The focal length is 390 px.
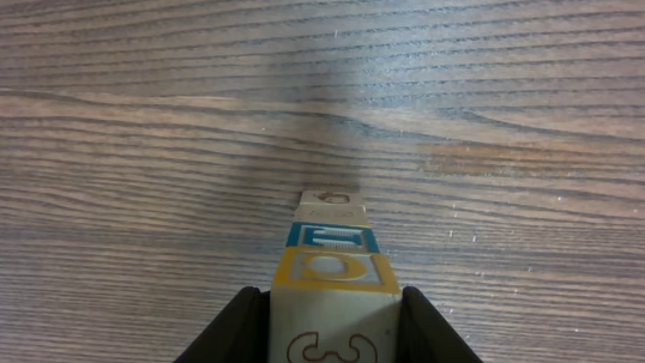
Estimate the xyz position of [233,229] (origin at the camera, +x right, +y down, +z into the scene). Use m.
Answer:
(-0.048, 0.026, 0.211)

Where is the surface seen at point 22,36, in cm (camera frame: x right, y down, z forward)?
(-15.4, -7.4, 19.5)

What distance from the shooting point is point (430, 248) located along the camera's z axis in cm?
21.1

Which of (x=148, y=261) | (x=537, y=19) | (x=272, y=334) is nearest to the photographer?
(x=272, y=334)

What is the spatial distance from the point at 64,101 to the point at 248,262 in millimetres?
129

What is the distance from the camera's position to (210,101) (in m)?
0.20

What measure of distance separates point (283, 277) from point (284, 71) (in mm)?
133

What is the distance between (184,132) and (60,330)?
137 millimetres

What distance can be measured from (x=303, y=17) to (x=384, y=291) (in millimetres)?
152

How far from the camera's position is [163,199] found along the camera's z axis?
0.683ft

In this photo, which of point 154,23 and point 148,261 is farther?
point 148,261

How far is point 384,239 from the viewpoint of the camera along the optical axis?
210mm

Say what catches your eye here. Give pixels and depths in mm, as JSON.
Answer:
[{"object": "tower", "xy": [331, 271], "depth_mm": 93}]

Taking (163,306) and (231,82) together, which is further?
(163,306)

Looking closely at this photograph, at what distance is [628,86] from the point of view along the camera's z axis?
19.4cm

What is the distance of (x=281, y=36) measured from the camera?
0.633ft

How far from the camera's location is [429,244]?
211mm

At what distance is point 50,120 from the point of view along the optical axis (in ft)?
0.66
